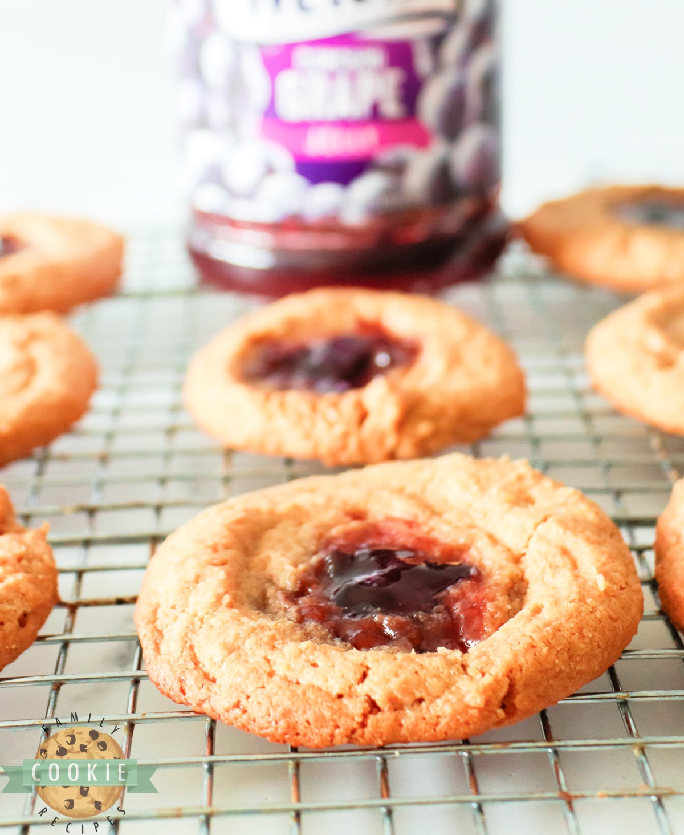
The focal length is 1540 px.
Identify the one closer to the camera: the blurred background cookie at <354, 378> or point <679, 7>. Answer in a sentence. The blurred background cookie at <354, 378> is in front.
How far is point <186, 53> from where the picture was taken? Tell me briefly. Somewhere near 33.3cm.
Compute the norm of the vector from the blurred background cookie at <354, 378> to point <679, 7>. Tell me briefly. Straight line: 19.5cm.
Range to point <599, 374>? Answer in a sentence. Its depth is about 29.8cm.
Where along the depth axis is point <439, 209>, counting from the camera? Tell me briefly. 33.8cm.
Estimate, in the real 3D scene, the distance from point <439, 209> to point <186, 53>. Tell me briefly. 6.4cm
